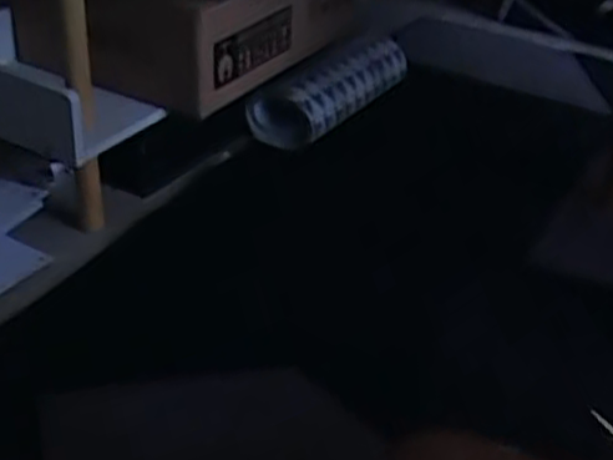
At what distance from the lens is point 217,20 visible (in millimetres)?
867

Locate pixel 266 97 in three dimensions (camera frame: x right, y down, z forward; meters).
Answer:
(-0.055, -0.180, 1.154)

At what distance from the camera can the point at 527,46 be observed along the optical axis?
1538 mm

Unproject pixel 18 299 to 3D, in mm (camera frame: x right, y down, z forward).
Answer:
(-302, 73, 892)

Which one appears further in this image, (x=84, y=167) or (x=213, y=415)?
(x=84, y=167)

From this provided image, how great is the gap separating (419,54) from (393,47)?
0.381 feet

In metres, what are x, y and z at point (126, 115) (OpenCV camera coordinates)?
(-0.199, -0.127, 0.939)

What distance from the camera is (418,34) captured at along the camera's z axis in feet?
4.797

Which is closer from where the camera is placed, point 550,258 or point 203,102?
point 203,102

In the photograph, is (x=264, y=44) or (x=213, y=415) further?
(x=264, y=44)

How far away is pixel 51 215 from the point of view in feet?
3.323

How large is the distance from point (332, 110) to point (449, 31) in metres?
0.441

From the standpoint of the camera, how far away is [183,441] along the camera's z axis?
80.1cm

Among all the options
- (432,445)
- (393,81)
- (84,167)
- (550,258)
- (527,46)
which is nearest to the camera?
(432,445)

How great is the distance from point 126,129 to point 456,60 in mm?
687

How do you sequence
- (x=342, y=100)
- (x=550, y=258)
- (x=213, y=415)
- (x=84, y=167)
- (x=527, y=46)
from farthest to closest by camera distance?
(x=527, y=46), (x=342, y=100), (x=550, y=258), (x=84, y=167), (x=213, y=415)

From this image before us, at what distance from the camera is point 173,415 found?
2.607 feet

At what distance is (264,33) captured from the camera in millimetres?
979

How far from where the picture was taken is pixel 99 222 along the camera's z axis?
1027mm

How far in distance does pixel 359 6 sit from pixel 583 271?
17.86 inches

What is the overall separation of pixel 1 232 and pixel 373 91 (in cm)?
56.9

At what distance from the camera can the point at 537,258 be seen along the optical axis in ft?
3.391

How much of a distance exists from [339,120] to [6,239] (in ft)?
1.582
